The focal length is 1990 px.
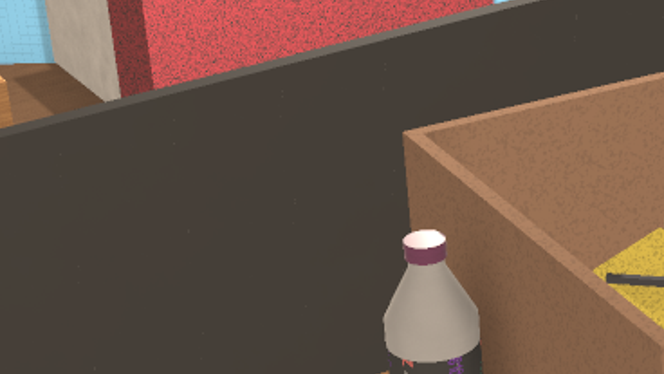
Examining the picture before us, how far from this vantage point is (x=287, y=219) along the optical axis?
176.8 centimetres

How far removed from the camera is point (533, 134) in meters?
1.54

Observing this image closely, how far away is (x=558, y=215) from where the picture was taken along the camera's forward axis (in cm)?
157.3

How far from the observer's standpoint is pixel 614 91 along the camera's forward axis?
5.093 feet

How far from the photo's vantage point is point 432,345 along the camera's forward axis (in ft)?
4.54

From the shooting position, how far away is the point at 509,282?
137.0 centimetres

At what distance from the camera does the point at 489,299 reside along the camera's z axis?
55.66 inches
